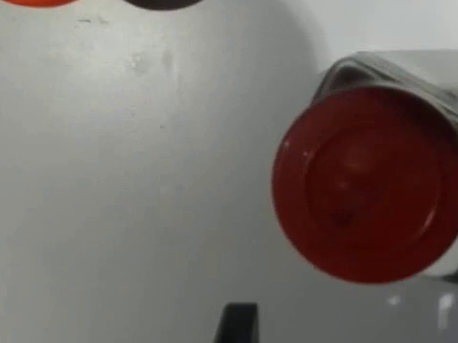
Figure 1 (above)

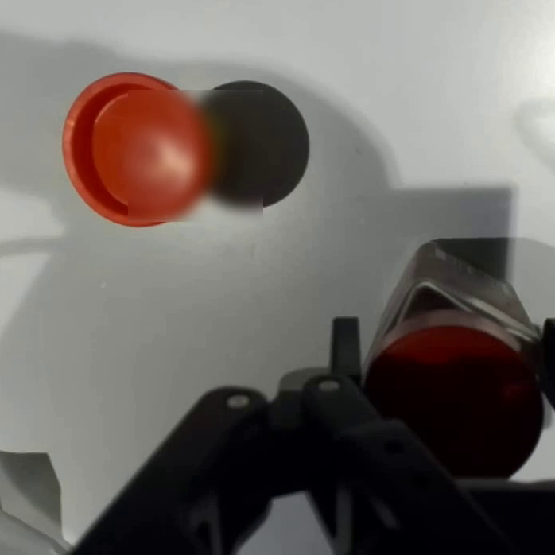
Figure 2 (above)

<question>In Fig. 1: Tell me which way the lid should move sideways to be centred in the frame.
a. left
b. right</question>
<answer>a. left</answer>
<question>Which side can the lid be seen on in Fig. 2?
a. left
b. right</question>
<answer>a. left</answer>
